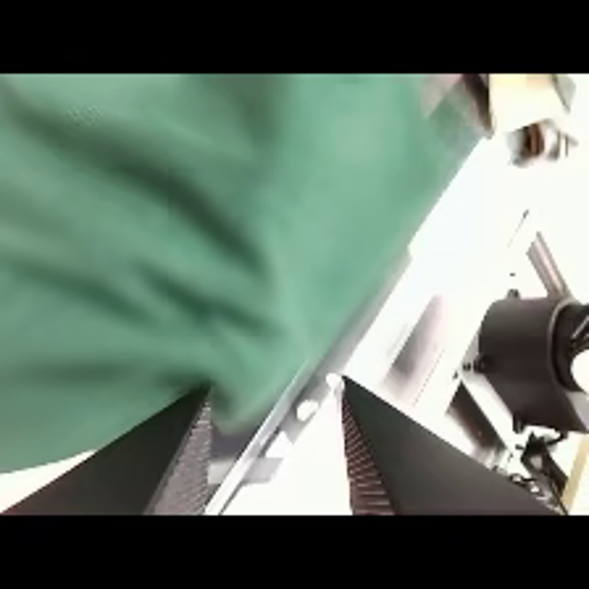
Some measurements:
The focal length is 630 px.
| range to the spot at pixel (571, 306) | 584 millimetres. |
| depth at the spot at pixel (537, 237) | 711 millimetres. |
| the spot at pixel (574, 274) range from camera | 789 millimetres. |
| 3D dist the spot at pixel (542, 348) to the spot at pixel (574, 274) | 273 millimetres. |
| depth of the spot at pixel (285, 419) | 504 millimetres. |
| the spot at pixel (542, 348) depth beyond the spot at pixel (272, 456) | 76 millimetres. |
| the spot at pixel (537, 237) ↔ the spot at pixel (285, 419) distance | 392 millimetres. |
